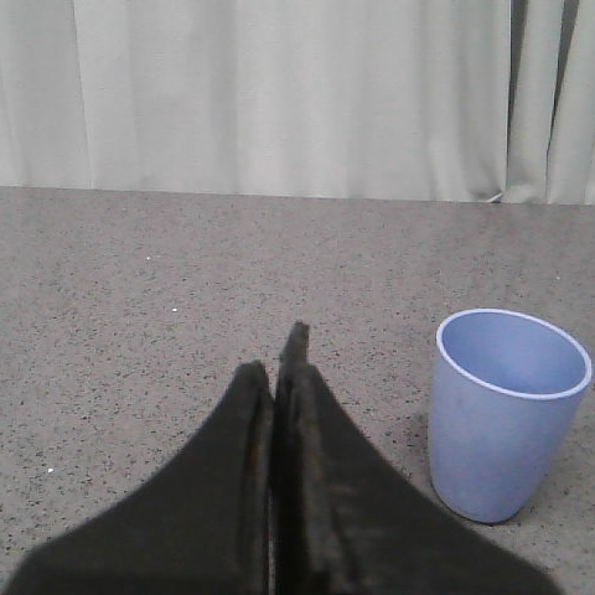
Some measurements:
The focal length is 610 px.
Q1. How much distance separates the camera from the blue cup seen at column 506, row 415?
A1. 301 millimeters

